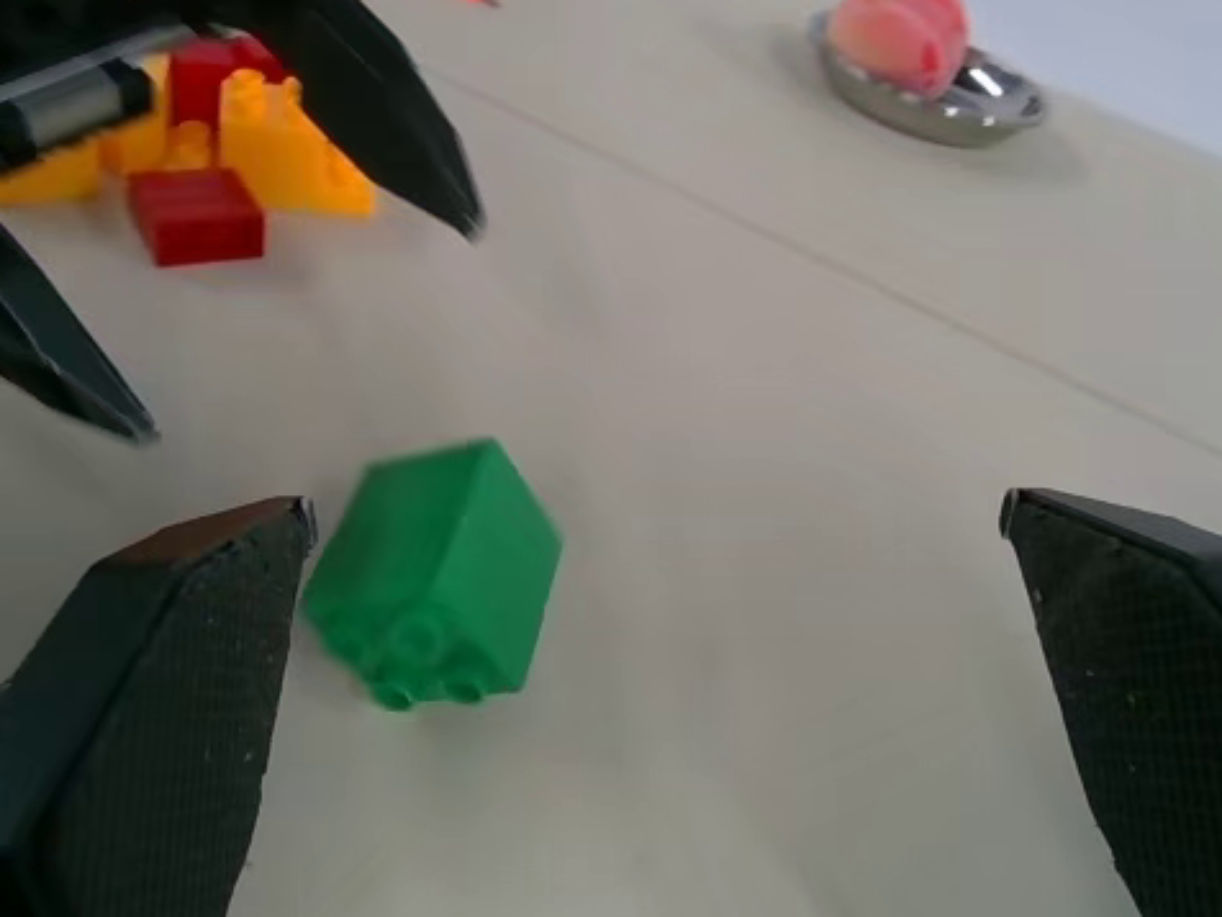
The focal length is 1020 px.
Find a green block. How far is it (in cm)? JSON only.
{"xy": [430, 589], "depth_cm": 17.3}
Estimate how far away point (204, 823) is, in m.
0.074
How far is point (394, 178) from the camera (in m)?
0.206
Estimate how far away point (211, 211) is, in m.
0.283
